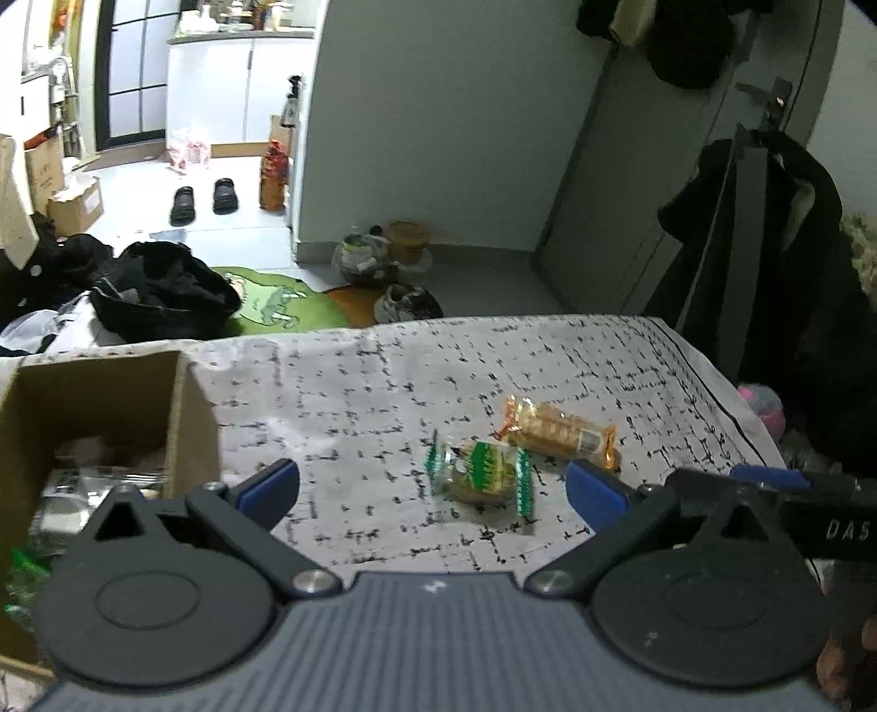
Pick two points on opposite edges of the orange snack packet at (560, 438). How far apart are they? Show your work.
Actual size ≈ 3.9 cm
Opposite edges: (555, 457), (568, 414)
Apparent size = √((568 - 555)² + (457 - 414)²) = 45 px
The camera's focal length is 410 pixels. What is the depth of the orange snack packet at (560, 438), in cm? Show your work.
Distance = focal length · actual size / apparent size = 410 · 3.9 / 45 = 35.5 cm
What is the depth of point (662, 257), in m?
1.001
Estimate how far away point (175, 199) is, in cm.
129.9
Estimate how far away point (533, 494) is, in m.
0.314
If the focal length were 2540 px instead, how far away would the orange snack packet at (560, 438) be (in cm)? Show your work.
Distance = focal length · actual size / apparent size = 2540 · 3.9 / 45 = 220.1 cm
